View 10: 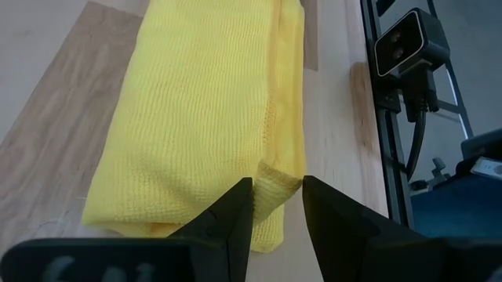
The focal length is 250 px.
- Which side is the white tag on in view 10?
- right
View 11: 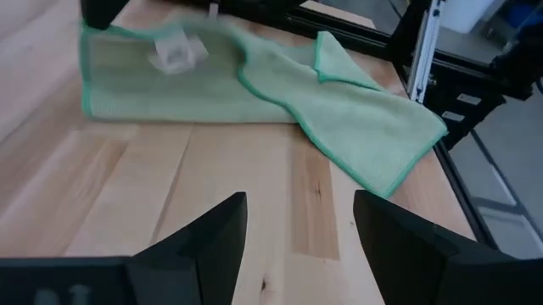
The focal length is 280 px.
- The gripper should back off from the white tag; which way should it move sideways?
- right
